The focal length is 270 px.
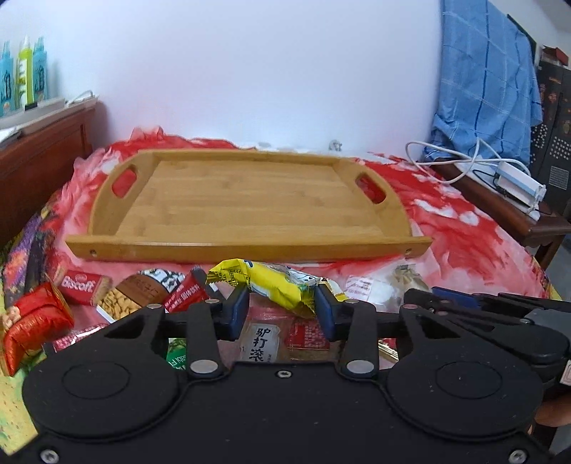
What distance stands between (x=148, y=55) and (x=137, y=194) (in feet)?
1.457

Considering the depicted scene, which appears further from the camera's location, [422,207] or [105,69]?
[105,69]

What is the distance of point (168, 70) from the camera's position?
1.733 feet

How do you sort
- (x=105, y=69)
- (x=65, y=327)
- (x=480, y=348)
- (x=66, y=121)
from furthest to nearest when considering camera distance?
(x=105, y=69)
(x=66, y=121)
(x=65, y=327)
(x=480, y=348)

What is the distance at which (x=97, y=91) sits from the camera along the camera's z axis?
1.658 feet

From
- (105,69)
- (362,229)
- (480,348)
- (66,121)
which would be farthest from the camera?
(105,69)

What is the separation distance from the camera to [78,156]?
0.449m

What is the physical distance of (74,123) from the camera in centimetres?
40.2

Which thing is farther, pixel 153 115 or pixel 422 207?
pixel 153 115

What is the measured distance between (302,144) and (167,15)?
506mm

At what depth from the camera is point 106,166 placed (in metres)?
0.416

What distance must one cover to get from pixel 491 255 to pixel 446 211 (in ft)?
0.411

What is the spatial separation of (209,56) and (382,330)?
2.180 feet

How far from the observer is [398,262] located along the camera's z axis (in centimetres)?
25.4

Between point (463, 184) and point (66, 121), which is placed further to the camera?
point (463, 184)

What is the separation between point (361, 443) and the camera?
1.43 inches

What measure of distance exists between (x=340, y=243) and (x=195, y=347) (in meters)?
0.193

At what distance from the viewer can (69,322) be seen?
0.467 ft

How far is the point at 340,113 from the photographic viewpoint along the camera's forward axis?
67.0 centimetres

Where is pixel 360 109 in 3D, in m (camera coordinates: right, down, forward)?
(0.212, -0.322, 0.669)

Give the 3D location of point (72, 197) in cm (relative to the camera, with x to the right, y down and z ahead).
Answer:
(-30.8, -4.0, 29.5)

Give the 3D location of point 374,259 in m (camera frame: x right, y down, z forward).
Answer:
(0.093, 0.035, 0.260)

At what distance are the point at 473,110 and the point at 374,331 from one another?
0.871 meters
